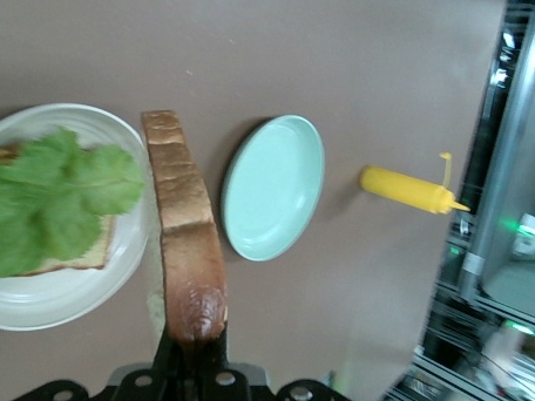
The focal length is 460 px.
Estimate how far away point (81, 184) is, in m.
0.382
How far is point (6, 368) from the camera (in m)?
0.408
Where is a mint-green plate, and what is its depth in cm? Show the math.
Location: (275, 187)
Edge pixels: (247, 259), (296, 115)
Size in pixels = sqrt((296 - 247)**2 + (259 - 115)**2) = 152 px
Real size ~ 20.0 cm
Depth = focal length * real size / size in pixels = 460 * 20.0 / 152 = 60.5 cm
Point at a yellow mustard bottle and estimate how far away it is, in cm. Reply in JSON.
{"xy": [408, 189], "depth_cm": 76.6}
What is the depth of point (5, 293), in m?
0.378
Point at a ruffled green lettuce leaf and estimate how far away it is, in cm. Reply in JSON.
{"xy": [38, 196], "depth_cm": 35.3}
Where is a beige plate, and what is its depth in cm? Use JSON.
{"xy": [31, 301], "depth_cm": 39.7}
